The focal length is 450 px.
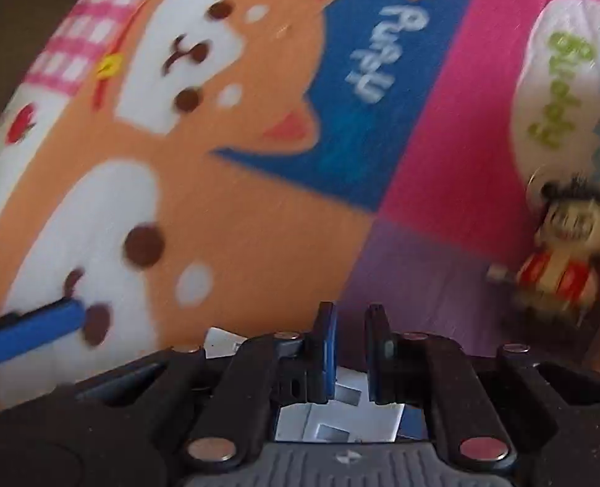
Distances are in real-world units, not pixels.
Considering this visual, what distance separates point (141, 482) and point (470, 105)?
0.195 metres

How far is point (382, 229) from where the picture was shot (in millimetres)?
184

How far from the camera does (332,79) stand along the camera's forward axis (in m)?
0.212

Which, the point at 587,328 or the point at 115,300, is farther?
the point at 115,300

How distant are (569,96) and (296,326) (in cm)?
16.2

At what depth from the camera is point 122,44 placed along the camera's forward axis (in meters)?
0.253

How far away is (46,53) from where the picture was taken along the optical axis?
0.278 metres

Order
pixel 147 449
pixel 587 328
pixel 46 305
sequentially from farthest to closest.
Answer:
pixel 46 305 > pixel 587 328 > pixel 147 449

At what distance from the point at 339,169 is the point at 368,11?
9.6cm

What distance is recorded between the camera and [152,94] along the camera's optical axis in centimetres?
23.4

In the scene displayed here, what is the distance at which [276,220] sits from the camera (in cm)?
19.6

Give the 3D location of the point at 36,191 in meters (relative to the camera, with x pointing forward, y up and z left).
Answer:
(0.231, 0.026, 0.151)

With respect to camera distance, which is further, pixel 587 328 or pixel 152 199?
pixel 152 199

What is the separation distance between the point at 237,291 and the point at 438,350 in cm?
11.6

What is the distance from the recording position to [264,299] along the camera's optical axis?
0.187m

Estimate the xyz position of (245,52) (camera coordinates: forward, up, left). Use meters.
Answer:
(0.229, 0.101, 0.031)

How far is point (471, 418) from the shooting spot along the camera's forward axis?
63 millimetres

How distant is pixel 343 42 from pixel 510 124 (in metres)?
0.094

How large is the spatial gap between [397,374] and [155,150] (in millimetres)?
174

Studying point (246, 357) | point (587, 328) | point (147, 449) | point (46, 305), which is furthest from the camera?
point (46, 305)

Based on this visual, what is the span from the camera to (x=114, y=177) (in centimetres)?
22.2

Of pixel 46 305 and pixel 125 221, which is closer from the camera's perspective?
pixel 46 305

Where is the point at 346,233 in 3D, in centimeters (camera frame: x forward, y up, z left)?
(18.7, 0.4, -1.9)
